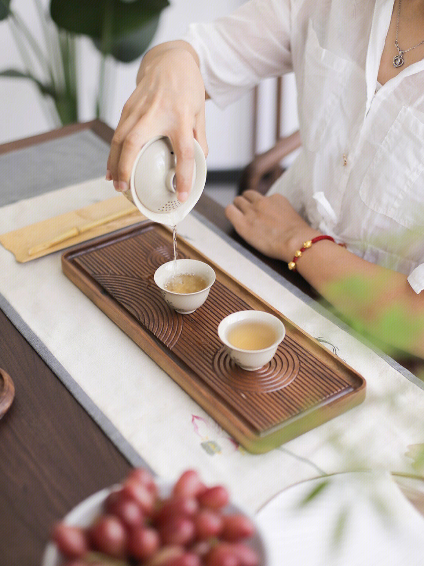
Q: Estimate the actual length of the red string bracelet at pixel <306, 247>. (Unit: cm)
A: That's around 5.9 cm.
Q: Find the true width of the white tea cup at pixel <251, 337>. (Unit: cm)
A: 6.2 cm
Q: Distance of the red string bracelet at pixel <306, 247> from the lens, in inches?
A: About 40.1 in.
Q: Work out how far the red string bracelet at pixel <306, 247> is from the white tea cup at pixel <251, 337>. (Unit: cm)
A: About 19.9 cm, straight-line.
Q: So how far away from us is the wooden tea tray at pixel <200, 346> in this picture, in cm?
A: The depth is 88.0 cm.
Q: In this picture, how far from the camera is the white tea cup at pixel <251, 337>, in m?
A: Roughly 0.859 m.
